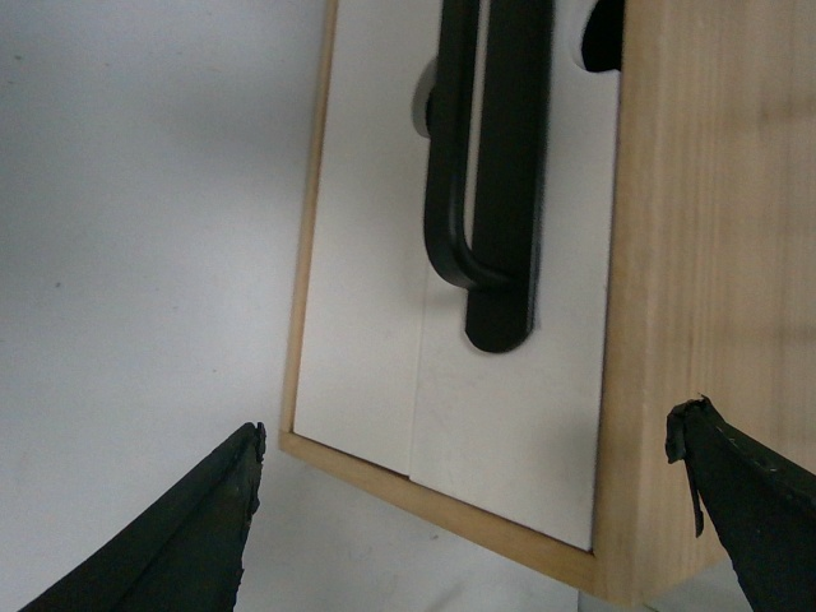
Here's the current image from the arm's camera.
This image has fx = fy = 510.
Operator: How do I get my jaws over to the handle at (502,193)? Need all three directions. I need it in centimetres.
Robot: Right 2 cm / up 2 cm / forward 9 cm
